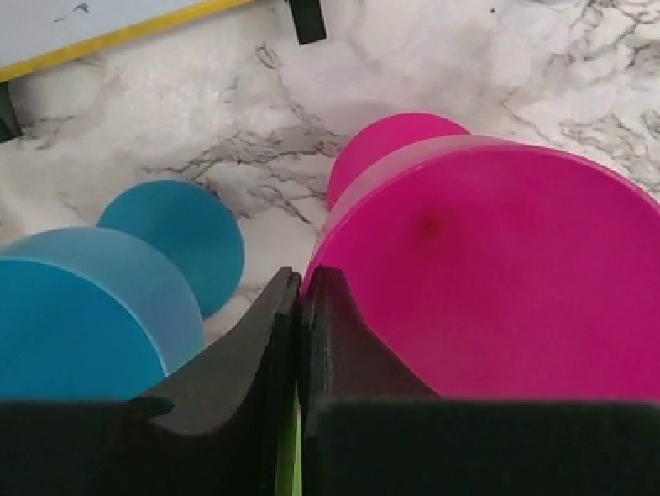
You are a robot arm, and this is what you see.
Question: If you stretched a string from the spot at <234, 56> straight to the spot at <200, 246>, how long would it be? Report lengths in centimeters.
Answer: 9 cm

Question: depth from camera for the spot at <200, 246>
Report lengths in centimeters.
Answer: 33 cm

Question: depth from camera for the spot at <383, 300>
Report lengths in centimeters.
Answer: 18 cm

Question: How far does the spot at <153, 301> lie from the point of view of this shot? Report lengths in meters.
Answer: 0.17 m

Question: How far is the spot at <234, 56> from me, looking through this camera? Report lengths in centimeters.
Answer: 31 cm

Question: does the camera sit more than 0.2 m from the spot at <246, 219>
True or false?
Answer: true

